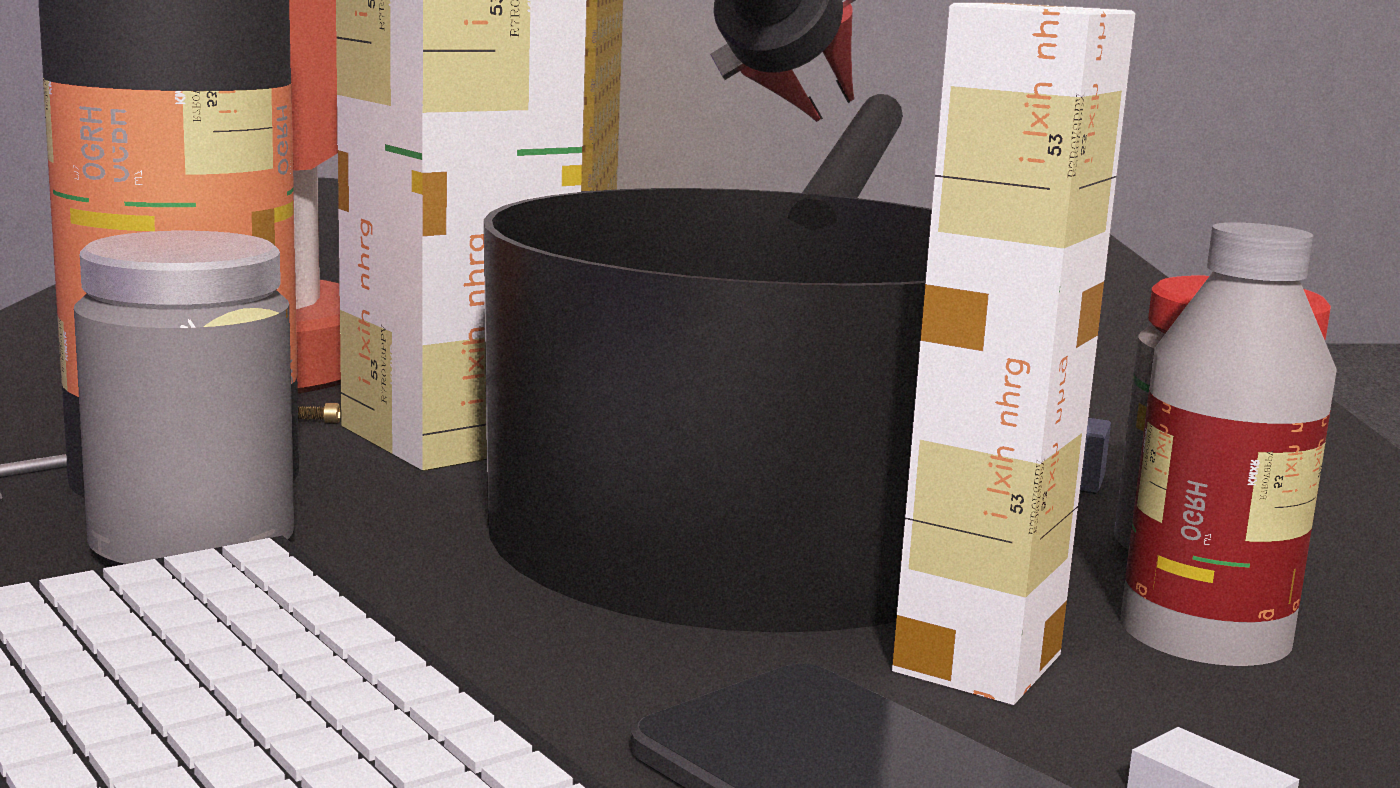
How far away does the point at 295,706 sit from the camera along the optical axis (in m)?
0.411

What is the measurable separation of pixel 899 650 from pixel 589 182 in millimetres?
2768

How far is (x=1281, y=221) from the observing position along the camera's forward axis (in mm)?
4282

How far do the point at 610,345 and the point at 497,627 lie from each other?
9.7cm

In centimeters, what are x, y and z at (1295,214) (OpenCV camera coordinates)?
(160.6, -48.4, 428.4)

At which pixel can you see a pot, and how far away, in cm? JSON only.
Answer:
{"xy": [709, 394], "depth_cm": 49.1}

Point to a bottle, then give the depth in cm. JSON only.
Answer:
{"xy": [1231, 457], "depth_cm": 48.8}

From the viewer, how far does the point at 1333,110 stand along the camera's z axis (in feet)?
13.853

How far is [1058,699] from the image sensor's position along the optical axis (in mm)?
475

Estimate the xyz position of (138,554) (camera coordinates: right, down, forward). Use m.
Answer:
(-0.185, 0.053, 0.525)

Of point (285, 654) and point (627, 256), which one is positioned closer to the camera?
point (285, 654)

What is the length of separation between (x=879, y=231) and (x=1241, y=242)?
0.642ft

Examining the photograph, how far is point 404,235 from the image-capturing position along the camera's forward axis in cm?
63.7

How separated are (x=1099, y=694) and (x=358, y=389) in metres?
0.352

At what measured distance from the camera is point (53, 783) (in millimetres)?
369

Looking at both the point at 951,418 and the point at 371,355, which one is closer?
the point at 951,418

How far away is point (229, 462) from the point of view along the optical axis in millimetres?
523

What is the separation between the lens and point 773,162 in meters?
3.983

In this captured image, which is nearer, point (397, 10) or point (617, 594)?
point (617, 594)
